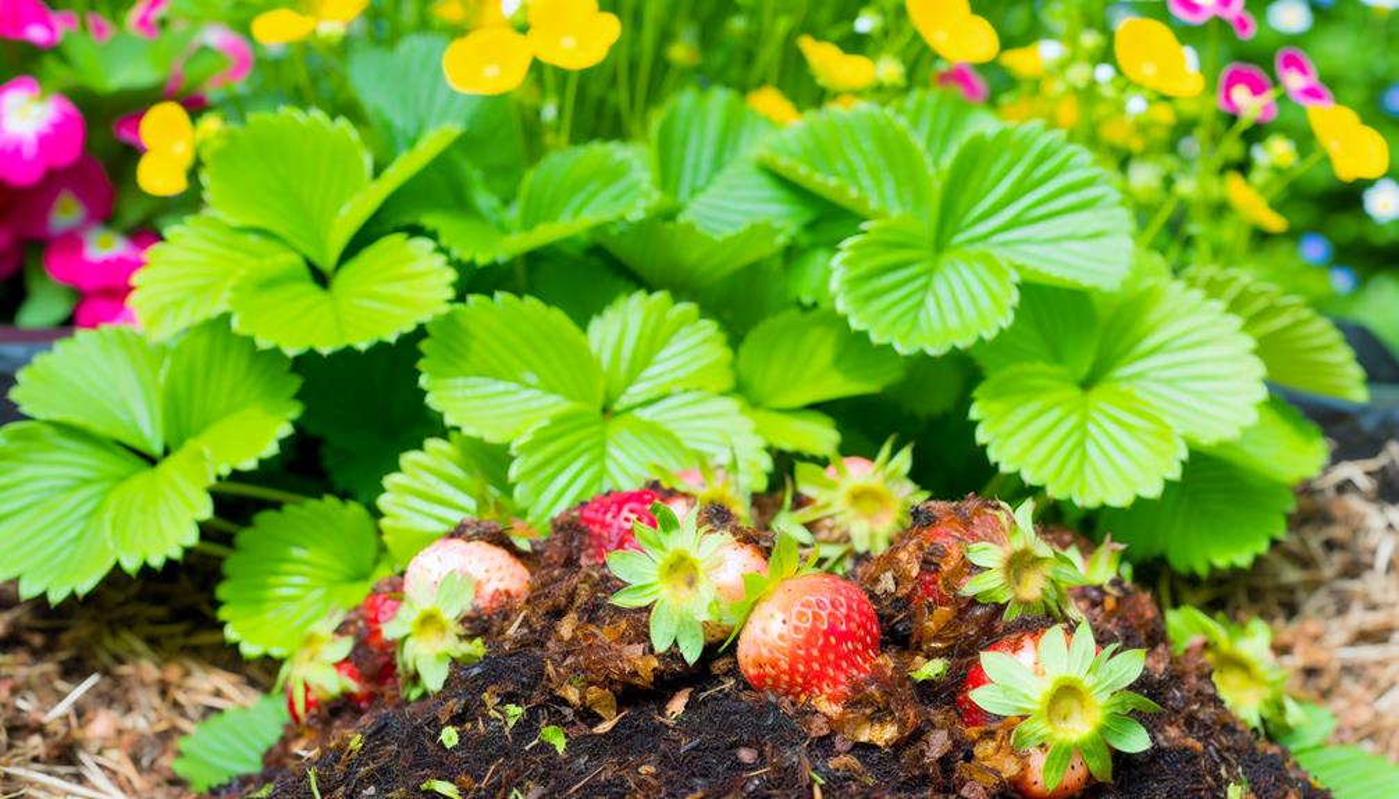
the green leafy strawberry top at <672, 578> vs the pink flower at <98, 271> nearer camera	The green leafy strawberry top
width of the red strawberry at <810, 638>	0.03 m
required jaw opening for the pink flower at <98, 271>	0.03 m
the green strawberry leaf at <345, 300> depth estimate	0.53 m
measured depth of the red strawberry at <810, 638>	0.41 m
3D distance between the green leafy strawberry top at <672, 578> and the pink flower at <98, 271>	0.27 m
